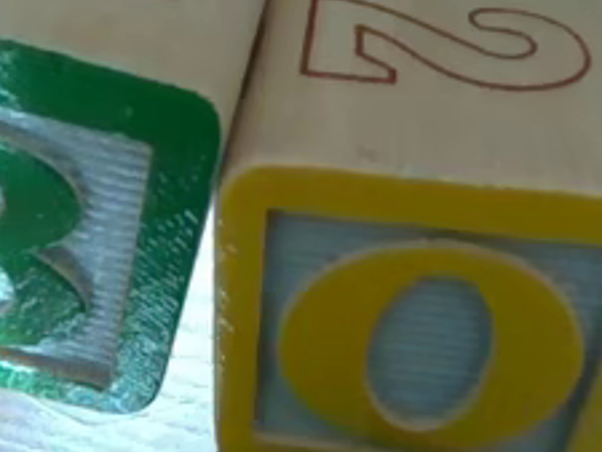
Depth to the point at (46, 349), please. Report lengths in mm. 62
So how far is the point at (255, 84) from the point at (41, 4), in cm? 1.4
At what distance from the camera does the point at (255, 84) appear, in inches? 2.2
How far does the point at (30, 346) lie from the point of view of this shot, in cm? 6.2
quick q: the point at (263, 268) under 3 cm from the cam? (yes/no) no
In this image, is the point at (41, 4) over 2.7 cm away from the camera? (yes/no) yes
